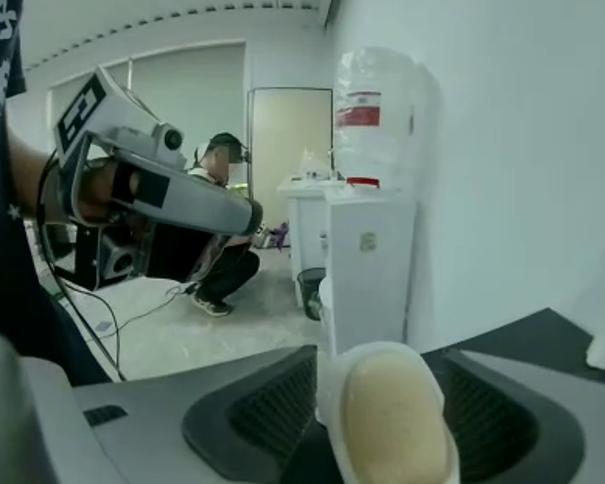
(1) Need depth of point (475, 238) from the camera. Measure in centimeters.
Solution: Roughly 42 cm from the viewpoint.
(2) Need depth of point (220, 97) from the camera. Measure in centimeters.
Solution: Roughly 260 cm from the viewpoint.
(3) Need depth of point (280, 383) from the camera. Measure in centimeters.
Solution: Roughly 8 cm from the viewpoint.
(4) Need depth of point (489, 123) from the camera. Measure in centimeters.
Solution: Roughly 34 cm from the viewpoint.
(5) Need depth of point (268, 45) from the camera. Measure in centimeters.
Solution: Roughly 245 cm from the viewpoint.
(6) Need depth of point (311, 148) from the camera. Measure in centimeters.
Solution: Roughly 261 cm from the viewpoint.
